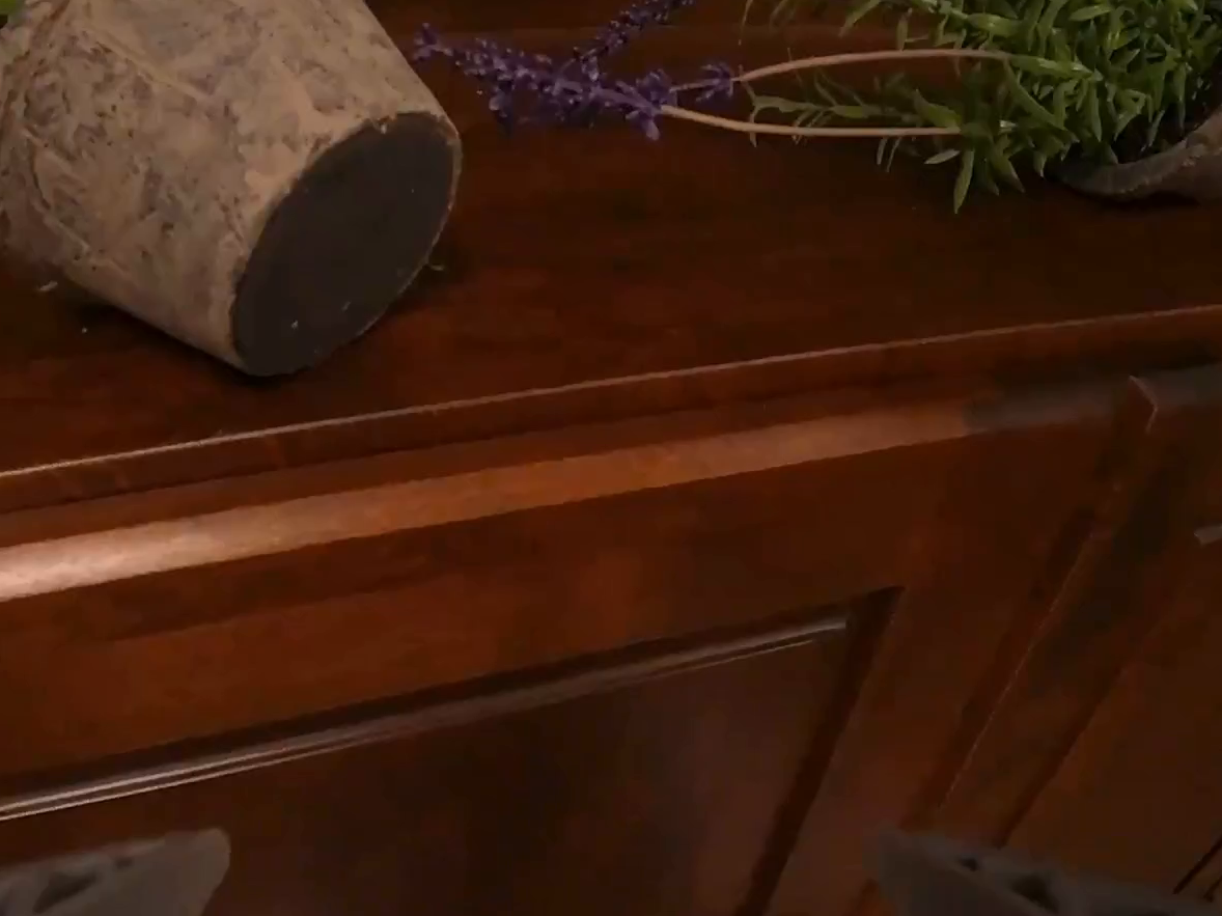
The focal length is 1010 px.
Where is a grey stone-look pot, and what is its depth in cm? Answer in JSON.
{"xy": [200, 138], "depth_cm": 16.9}
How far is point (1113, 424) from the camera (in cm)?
26.8
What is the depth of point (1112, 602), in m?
0.34
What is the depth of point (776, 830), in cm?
37.2
